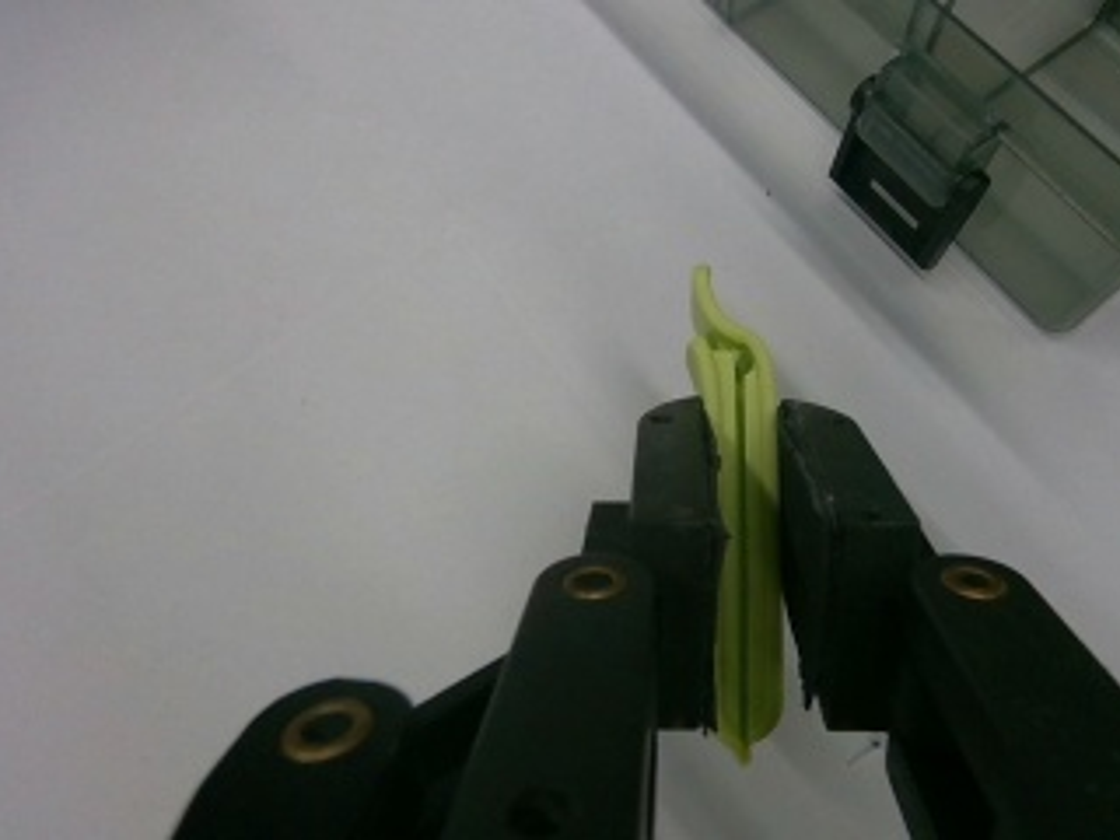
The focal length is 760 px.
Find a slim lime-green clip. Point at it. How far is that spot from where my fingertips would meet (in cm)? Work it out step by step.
Where the fingertips would meet: pixel (737, 477), depth ≈ 11.2 cm
Slim lime-green clip: pixel (726, 355), depth ≈ 9.0 cm
Forward = object depth - fingertip depth = 9.0 - 11.2 = -2.2 cm
Right of the fingertips ≈ -0.3 cm
Down from the fingertips ≈ -1.6 cm
Distance = sqrt(forward^2 + right^2 + down^2) = sqrt((-2.2)^2 + (-0.3)^2 + (-1.6)^2) = 2.7 cm
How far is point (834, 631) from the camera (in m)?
0.077
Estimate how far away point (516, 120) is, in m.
0.159
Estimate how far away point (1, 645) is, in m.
0.125
